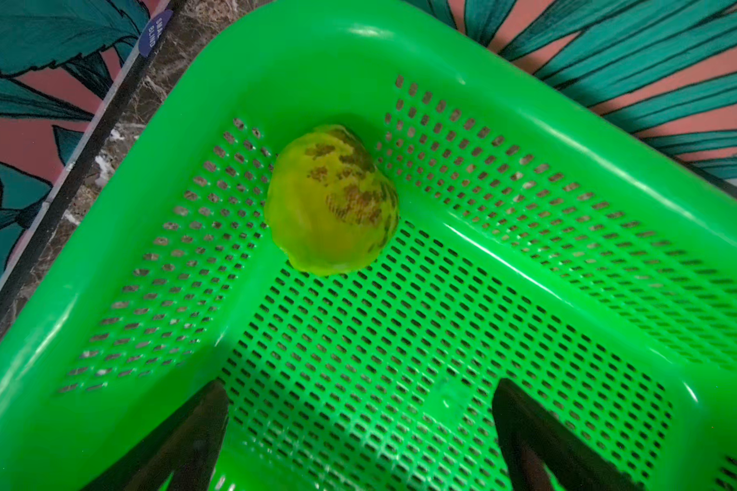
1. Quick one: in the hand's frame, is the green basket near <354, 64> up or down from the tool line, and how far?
Up by 3.8 in.
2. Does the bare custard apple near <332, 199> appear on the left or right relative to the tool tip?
Left.
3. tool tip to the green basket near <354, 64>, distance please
5.1 in.
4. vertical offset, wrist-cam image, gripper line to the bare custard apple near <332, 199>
Up by 1.8 in.
